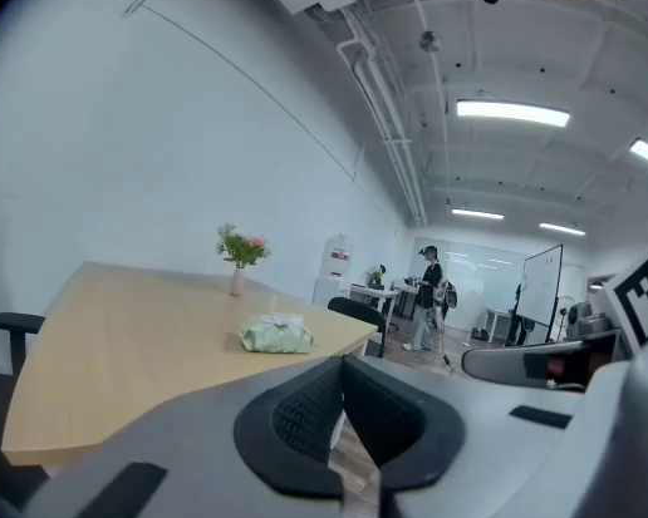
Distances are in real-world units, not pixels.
How much distance lies between pixel [209, 232] and pixel [220, 112], point to point? A rough figure will do.

Somewhere around 749 millimeters.

i need the depth for pixel [366, 188]
A rough figure will do.

The depth is 2594 millimeters.

How distant is pixel [366, 188] from pixel [497, 291]? A rough figure will do.

Around 4286 millimeters.

Distance, pixel [177, 192] to pixel [415, 200]? A rough figure will do.

It comes to 3816 millimeters.

